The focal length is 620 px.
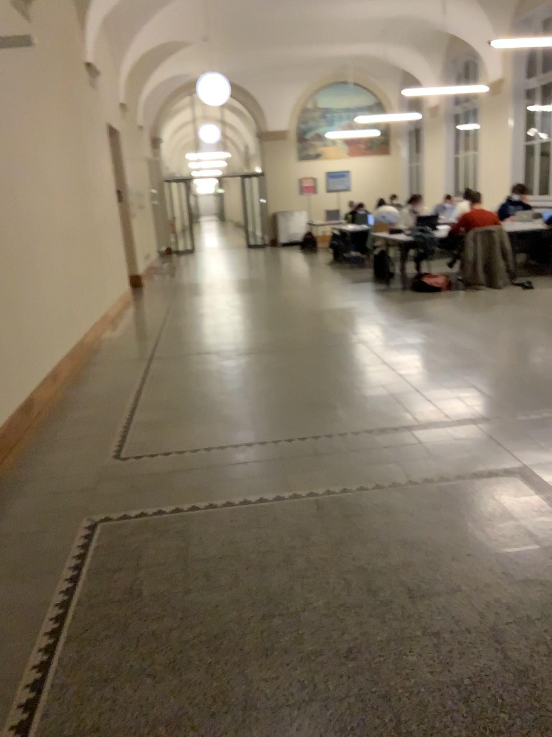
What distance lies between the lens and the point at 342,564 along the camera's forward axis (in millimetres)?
2424

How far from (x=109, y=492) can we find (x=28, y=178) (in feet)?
7.81

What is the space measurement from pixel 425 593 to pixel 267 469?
50.9 inches

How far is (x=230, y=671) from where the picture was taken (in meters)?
1.91

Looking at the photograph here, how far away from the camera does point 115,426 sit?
13.5 ft

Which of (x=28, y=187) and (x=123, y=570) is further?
(x=28, y=187)

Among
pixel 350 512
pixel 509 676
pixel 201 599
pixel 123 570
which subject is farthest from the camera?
pixel 350 512

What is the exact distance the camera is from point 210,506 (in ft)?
9.74

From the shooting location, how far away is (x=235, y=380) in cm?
495

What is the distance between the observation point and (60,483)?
3.33 m

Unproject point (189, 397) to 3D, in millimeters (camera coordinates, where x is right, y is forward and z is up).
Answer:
(-634, 4598, -275)

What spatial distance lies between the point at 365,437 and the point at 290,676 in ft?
6.34

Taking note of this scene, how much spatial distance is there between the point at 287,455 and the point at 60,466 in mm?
1314

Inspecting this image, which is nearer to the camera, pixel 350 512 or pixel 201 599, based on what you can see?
pixel 201 599

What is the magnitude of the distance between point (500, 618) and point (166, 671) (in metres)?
1.10

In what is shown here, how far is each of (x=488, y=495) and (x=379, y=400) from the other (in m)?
1.49

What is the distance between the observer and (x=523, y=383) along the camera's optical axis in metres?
4.47

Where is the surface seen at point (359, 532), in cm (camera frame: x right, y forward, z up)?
(36, 265, -74)

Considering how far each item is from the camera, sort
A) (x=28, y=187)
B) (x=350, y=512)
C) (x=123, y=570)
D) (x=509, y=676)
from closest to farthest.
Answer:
(x=509, y=676) < (x=123, y=570) < (x=350, y=512) < (x=28, y=187)

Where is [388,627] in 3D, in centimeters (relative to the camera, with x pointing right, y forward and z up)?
(38, 204, -89)

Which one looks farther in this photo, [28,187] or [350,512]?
[28,187]

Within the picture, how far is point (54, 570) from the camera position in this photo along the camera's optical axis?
251 cm

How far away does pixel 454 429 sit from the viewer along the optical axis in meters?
3.71
